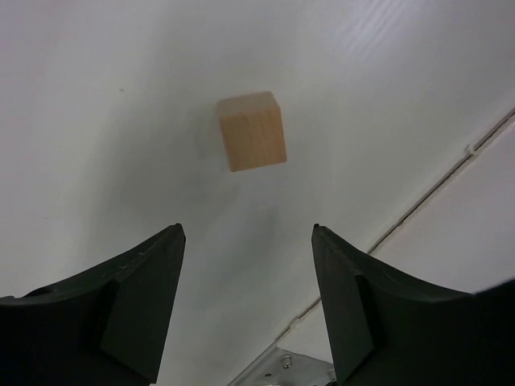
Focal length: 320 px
### Compute the distance from the fingertips to the metal bracket at (290, 366). A rough figure will do. Reply in plain English.
I estimate 208mm.

